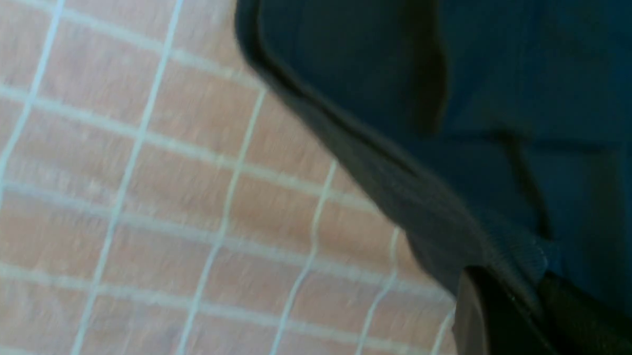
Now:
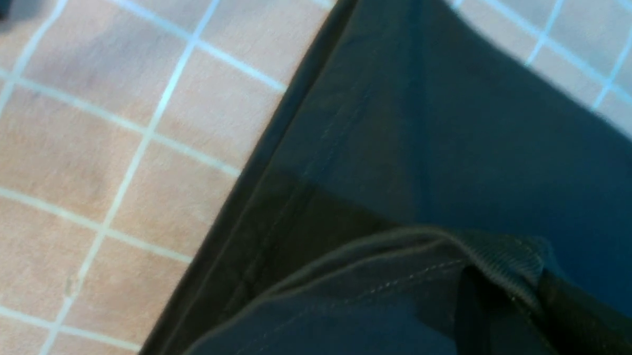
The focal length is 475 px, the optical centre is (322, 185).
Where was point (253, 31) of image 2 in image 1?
out of view
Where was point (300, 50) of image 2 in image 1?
out of view
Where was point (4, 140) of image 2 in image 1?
out of view
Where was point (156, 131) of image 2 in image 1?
out of view
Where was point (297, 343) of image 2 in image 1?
out of view
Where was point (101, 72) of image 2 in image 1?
out of view
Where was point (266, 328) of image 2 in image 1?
out of view
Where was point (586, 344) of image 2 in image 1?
on the gripper
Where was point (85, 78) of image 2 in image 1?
out of view
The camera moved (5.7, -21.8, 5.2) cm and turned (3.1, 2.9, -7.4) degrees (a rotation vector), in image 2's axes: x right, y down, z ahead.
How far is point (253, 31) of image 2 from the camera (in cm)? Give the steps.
In image 1: out of view, so can't triangulate
Estimated depth ≈ 19.4 cm
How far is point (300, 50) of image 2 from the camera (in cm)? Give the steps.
In image 1: out of view, so can't triangulate
Estimated depth ≈ 20.2 cm
